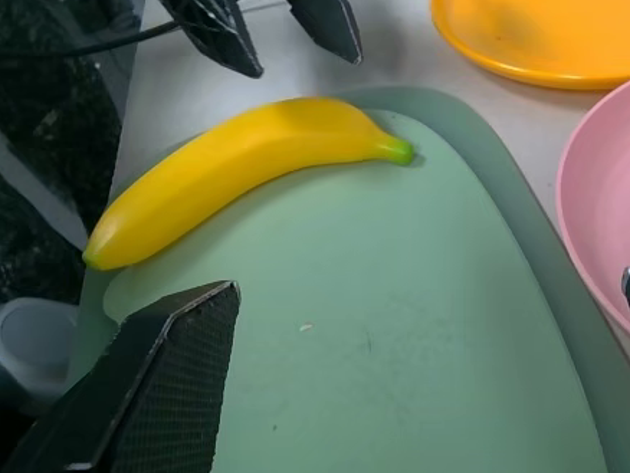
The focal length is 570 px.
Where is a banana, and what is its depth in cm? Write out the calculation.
Position in the image: (275, 140)
Endpoints: (99, 220), (371, 121)
Size in pixels = √((371 − 99)² + (220 − 121)²) = 289 px
Physical size ≈ 13.5 cm
Distance from the camera = focal length × physical size ÷ size in pixels = 570 × 13.5 ÷ 289 = 26.6 cm
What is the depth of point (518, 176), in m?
0.259
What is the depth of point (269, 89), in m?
0.355
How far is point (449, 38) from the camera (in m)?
0.325
